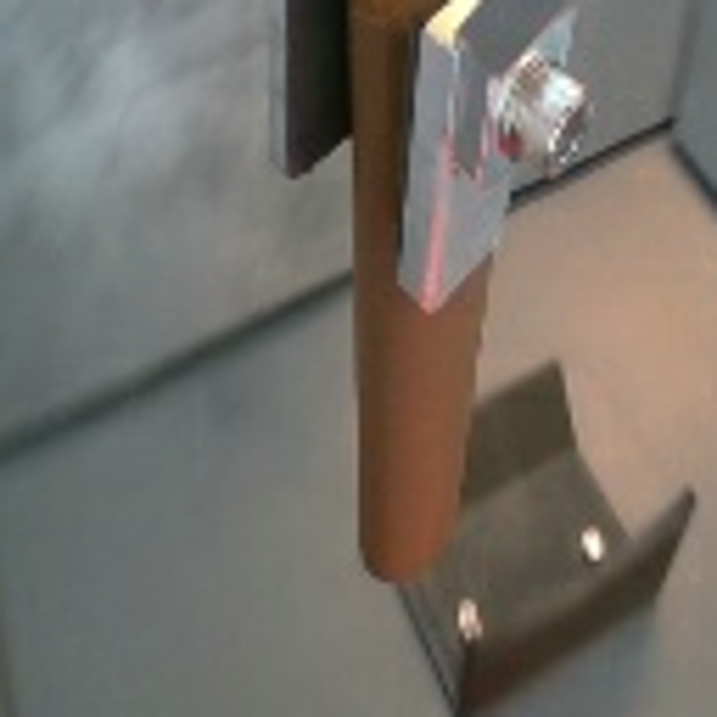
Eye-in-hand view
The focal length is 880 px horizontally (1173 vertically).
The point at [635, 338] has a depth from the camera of 55 centimeters.
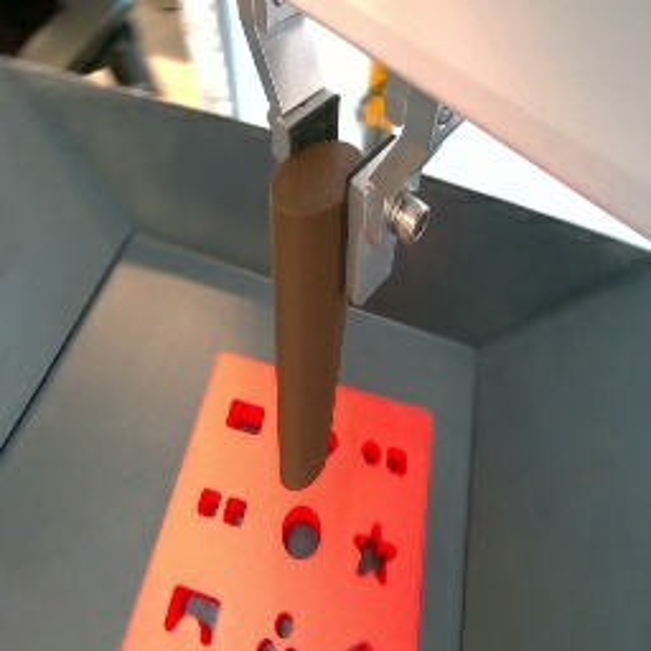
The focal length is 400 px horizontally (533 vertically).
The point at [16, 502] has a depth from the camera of 40 centimeters.
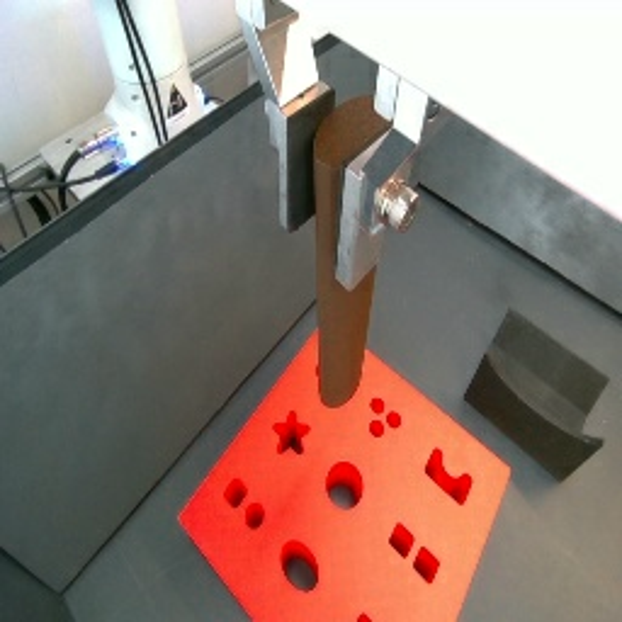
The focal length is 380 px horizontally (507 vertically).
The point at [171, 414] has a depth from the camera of 42 centimeters.
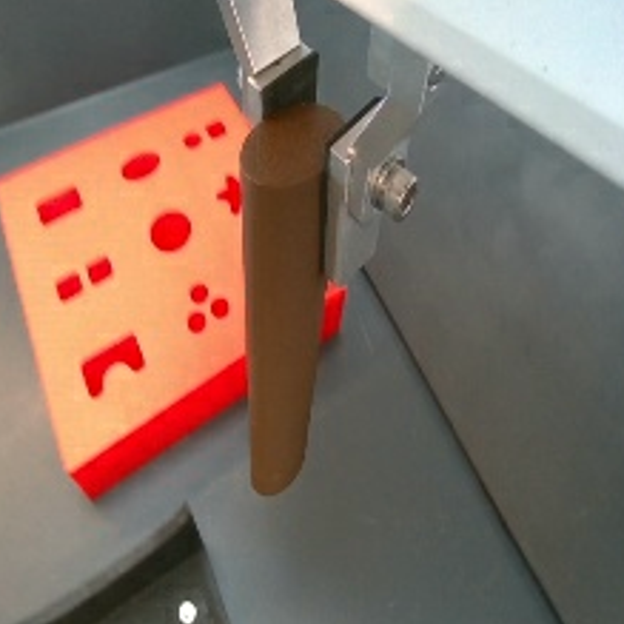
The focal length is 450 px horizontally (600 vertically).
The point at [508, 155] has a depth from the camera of 36 centimeters.
